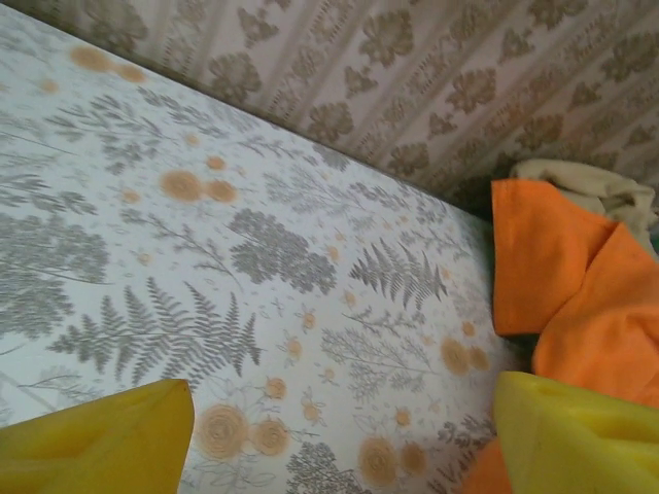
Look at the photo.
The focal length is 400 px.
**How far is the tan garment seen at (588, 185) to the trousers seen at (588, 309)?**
9.5 inches

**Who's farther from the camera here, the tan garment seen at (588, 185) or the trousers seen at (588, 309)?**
the tan garment

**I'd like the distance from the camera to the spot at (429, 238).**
22.9 inches

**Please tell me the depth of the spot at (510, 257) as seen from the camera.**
22.4 inches

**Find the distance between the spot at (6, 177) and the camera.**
12.8 inches

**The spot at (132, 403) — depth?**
3.1 inches

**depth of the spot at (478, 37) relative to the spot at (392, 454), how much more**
4.0 inches

